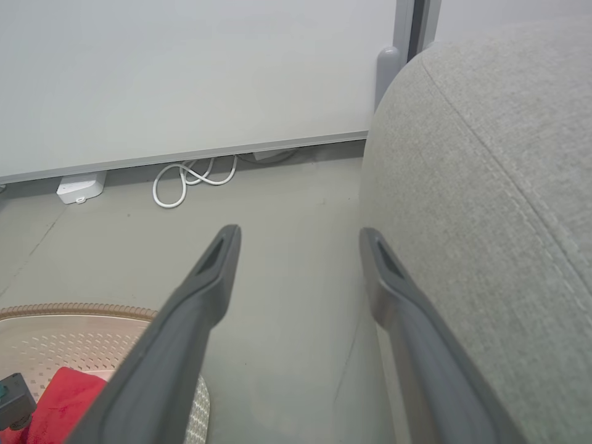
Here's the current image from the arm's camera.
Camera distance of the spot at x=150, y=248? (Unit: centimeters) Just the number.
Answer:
59.0
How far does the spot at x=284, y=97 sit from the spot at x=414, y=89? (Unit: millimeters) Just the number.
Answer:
396
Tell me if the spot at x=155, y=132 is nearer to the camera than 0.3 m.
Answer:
no
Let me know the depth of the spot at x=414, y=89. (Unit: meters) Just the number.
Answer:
0.233
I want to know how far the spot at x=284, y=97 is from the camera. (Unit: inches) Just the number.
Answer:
23.1
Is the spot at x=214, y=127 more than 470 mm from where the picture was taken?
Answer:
yes
